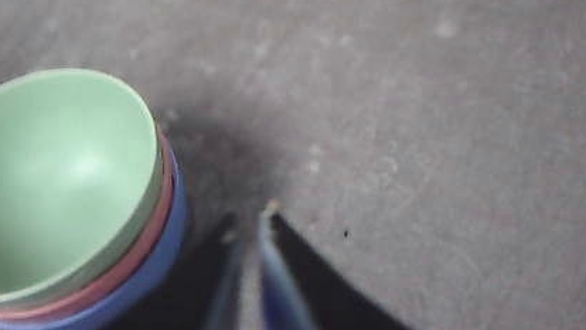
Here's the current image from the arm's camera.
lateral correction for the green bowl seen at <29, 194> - 0.150 m left
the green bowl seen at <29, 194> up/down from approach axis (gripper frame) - 0.141 m down
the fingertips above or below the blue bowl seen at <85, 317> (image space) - above
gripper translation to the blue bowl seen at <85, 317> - 0.089 m left, then 0.159 m down, then 0.164 m forward
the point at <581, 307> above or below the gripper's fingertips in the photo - below
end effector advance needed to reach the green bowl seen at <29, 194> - 0.267 m
